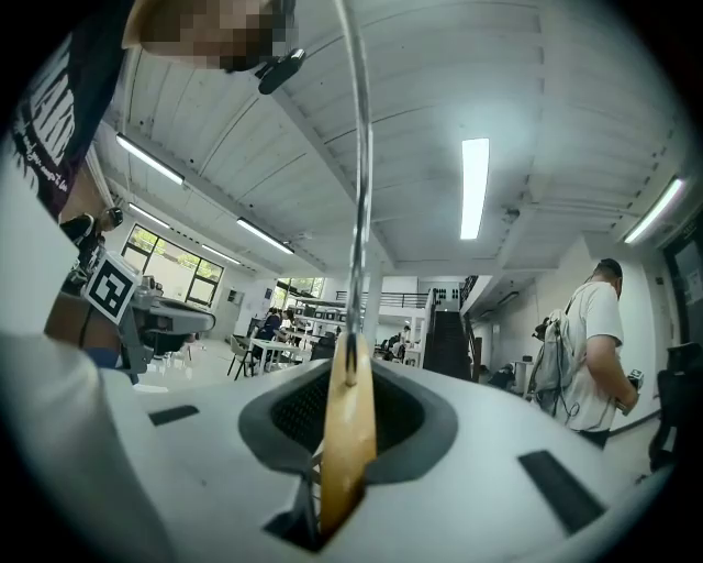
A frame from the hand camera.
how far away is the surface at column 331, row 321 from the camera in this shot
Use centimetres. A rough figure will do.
317 centimetres
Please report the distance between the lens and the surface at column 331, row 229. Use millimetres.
2714 millimetres
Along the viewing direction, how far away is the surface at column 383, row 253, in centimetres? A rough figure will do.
282 centimetres
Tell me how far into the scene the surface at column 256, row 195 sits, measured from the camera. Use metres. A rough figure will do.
2.09 metres
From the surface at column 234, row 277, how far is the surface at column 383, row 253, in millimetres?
5213 millimetres
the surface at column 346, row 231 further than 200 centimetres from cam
yes
